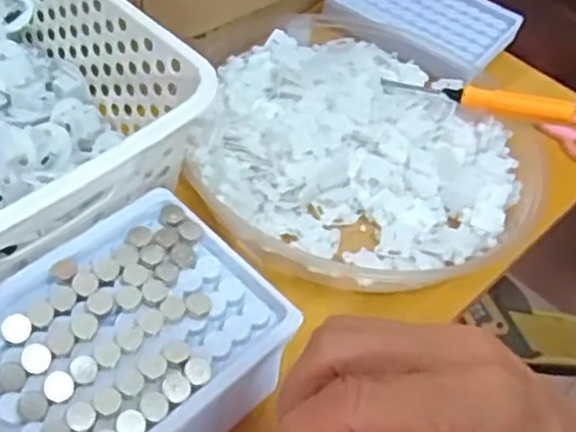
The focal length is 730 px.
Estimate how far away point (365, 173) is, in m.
0.47
